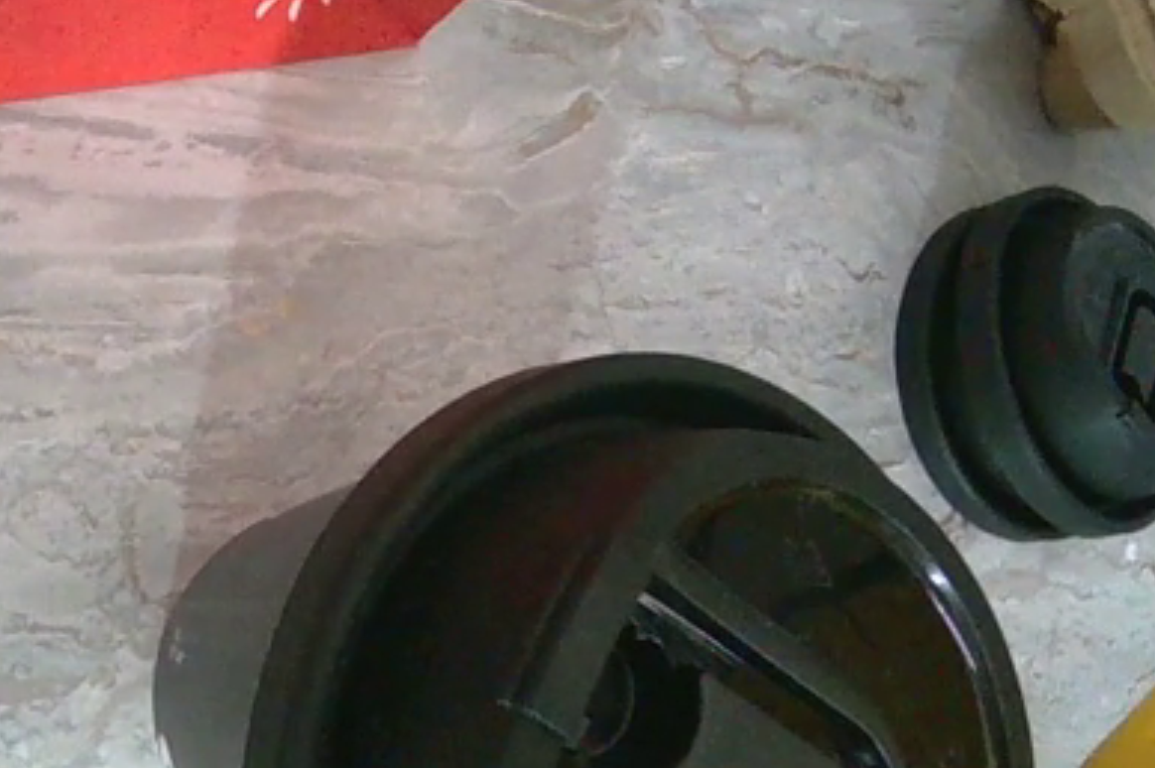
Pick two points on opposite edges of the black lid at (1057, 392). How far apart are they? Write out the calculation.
Real size: about 8.6 cm
Opposite edges: (1048, 188), (1064, 533)
Size in the image = sqrt((1064 - 1048)^2 + (533 - 188)^2) = 345 px
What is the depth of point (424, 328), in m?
0.234
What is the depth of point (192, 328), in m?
0.214
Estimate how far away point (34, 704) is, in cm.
19.6
